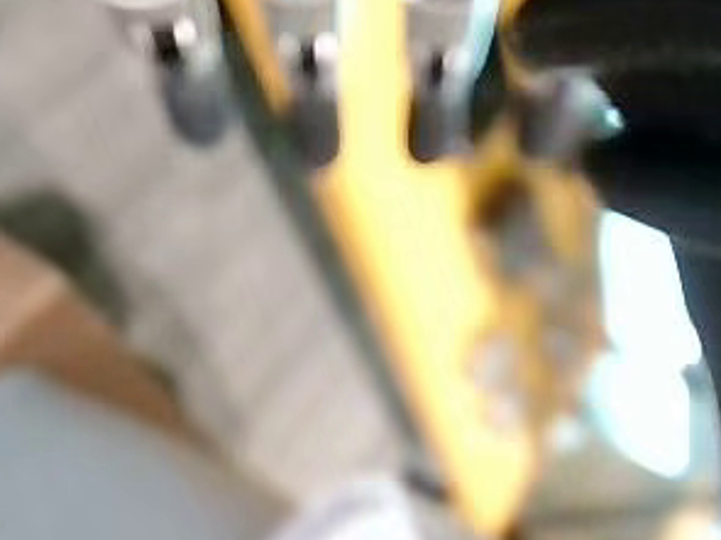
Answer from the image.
Point column 582, row 47: less than 0.2 m from camera? True or false?
True

How far off is point column 67, row 218 from whoever took this picture (m)?
Around 0.733 m

Straight-line distance, point column 292, row 331 to point column 67, row 218 (m)?
Around 0.401 m

Find the distance between point column 23, row 184 and the camera. Measure in m.
Around 0.688 m

